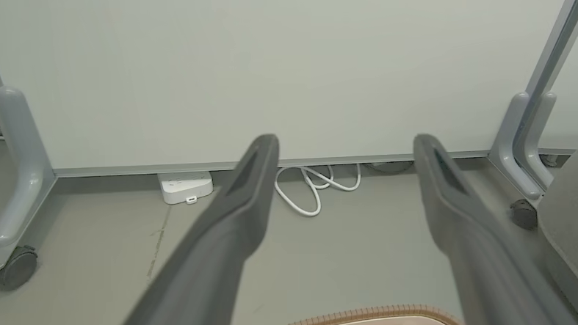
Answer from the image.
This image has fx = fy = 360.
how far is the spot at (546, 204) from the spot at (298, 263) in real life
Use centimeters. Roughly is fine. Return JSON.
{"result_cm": 45}
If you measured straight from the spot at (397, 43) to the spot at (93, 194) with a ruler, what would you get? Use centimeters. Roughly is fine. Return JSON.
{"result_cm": 66}
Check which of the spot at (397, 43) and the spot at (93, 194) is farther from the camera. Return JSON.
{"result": "spot at (93, 194)"}
